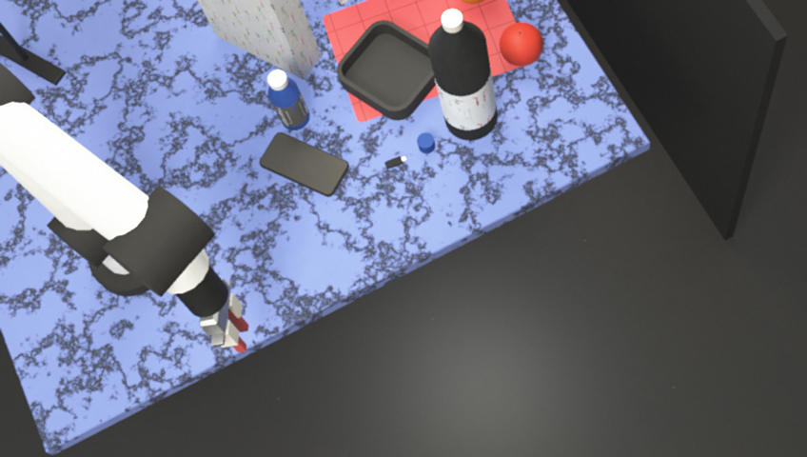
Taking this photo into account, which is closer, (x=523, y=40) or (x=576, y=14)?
(x=523, y=40)

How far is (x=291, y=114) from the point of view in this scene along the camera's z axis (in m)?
2.089

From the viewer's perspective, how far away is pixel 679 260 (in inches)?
104.64

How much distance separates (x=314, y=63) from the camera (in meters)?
2.177

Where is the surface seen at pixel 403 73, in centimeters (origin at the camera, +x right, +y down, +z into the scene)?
(0.1, -26.2, 214.8)

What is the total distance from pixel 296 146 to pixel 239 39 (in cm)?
22.0

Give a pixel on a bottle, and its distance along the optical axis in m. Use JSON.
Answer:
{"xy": [287, 101], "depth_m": 2.051}

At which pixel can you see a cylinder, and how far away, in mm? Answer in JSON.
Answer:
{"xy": [425, 143], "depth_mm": 2073}

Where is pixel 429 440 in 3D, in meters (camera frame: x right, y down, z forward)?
(0.053, 0.432, 2.589)

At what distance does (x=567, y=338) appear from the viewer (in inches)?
103.48

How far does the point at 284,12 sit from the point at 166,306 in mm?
507

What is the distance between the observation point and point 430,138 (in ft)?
6.809

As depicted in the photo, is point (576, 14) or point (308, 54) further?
point (576, 14)

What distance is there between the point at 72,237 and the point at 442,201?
1.909 ft

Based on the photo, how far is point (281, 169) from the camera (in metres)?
2.107

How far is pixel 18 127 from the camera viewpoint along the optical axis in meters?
1.614

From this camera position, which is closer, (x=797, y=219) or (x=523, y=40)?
(x=523, y=40)

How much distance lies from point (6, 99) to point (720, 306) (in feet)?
5.115

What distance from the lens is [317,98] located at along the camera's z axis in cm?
215.8
